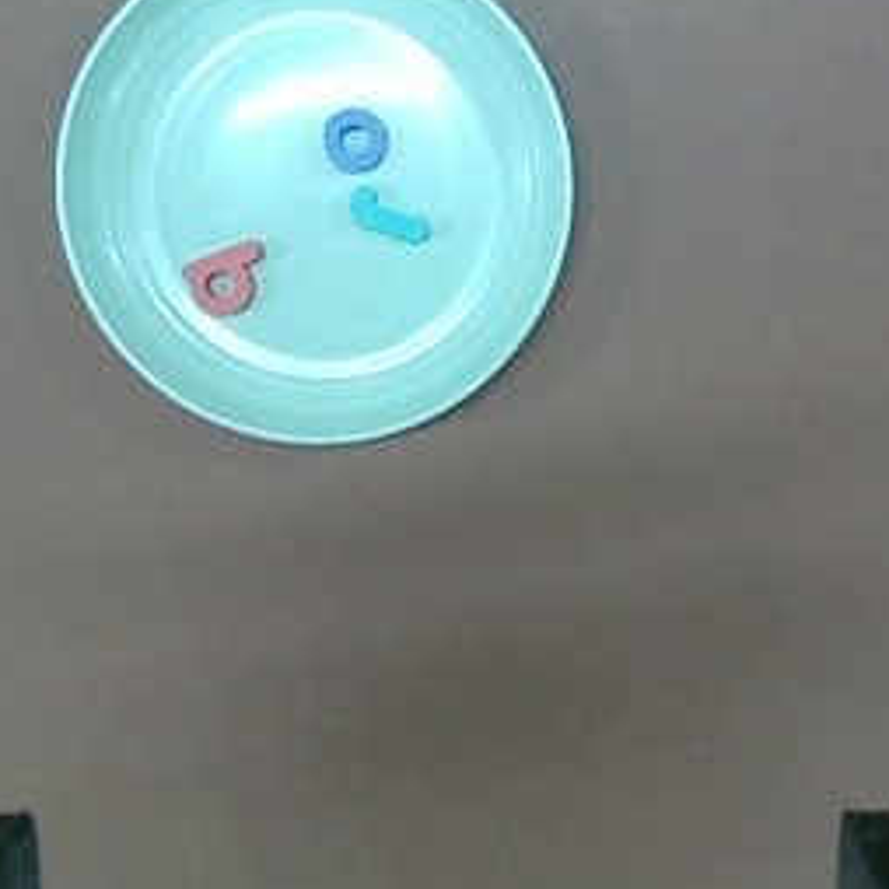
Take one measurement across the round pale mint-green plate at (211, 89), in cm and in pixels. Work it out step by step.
Physical span ≈ 19.7 cm
Edges: (57, 185), (572, 185)
Span in pixels = 572 − 57 = 515 px
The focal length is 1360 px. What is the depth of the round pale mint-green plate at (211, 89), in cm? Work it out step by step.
Distance = focal length × physical span ÷ span in pixels = 1360 × 19.7 ÷ 515 = 52.0 cm
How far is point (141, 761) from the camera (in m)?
0.57
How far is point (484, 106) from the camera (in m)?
0.53
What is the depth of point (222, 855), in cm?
57.4
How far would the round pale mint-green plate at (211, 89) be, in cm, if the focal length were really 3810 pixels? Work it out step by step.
Distance = focal length × physical span ÷ span in pixels = 3810 × 19.7 ÷ 515 = 145.7 cm
